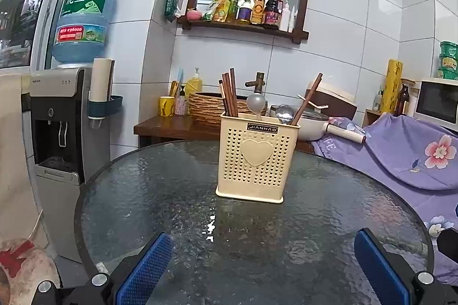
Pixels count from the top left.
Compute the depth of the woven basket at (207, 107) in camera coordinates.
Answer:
Approx. 929 mm
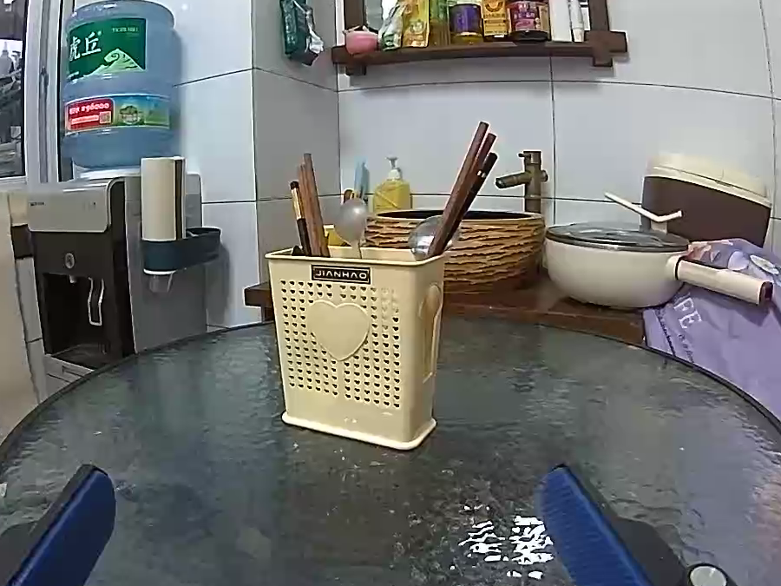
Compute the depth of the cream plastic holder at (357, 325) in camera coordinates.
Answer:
Approx. 422 mm
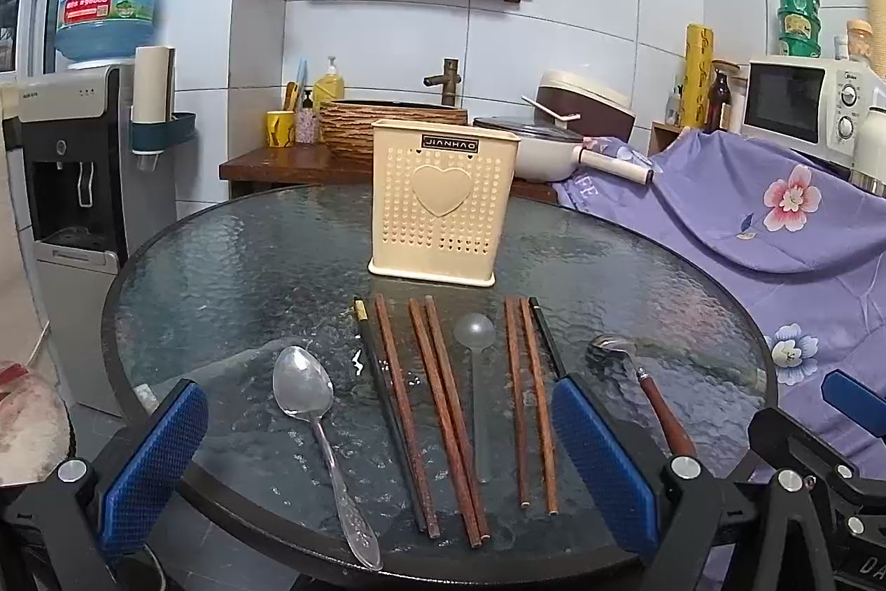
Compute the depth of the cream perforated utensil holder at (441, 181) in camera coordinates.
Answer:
Approx. 403 mm
